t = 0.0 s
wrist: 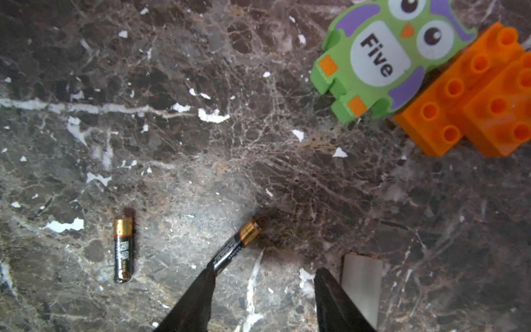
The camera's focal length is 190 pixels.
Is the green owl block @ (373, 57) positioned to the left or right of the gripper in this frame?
right
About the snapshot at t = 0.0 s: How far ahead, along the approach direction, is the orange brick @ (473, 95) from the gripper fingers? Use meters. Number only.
0.038
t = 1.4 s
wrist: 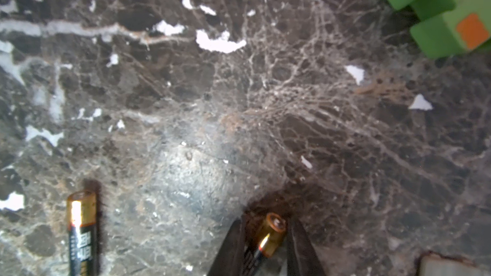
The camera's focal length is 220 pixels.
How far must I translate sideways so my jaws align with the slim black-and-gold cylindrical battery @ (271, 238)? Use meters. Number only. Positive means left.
-0.004
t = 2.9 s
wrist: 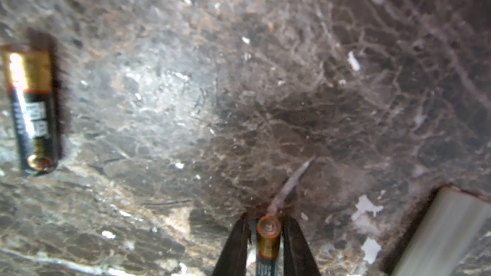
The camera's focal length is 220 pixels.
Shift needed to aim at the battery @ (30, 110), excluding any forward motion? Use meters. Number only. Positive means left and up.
[+0.074, +0.055]
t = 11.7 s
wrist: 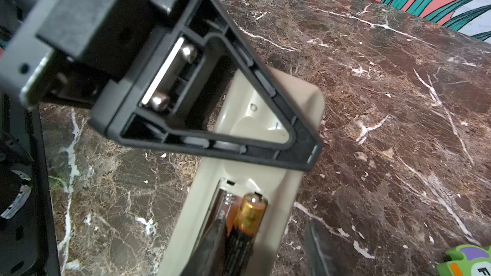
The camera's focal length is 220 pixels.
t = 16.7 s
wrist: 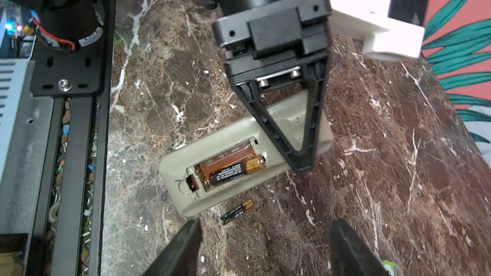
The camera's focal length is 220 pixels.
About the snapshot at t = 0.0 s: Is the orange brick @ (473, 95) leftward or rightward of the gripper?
right
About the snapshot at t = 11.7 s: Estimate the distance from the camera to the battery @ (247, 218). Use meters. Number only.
0.092
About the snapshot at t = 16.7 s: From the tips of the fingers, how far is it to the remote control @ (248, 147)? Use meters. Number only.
0.073
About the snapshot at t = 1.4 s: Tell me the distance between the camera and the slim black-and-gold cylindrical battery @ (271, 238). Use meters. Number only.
0.089
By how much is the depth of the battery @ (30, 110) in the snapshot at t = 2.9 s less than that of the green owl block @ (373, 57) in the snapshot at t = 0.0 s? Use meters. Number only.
0.026
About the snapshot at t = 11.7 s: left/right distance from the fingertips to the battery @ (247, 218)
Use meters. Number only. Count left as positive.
+0.006
